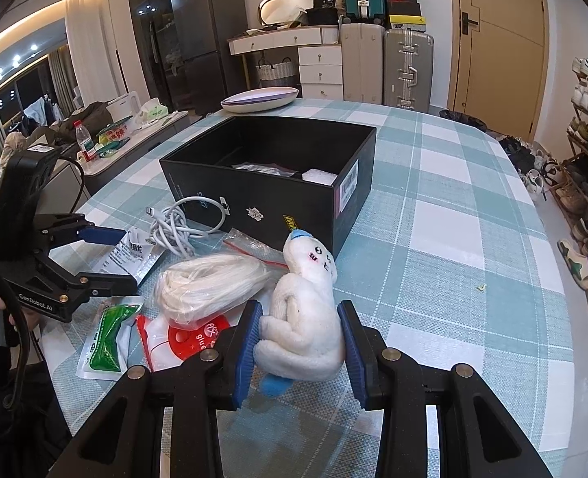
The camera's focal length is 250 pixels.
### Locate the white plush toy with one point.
(307,303)

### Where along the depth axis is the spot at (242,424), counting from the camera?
4.5 inches

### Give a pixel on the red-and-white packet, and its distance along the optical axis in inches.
(181,339), 5.3 inches

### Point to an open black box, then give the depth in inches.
(271,193), 6.7 inches

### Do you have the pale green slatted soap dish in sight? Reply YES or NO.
NO

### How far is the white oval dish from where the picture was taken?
18.7 inches

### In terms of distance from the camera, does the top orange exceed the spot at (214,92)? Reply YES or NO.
No top orange in this image

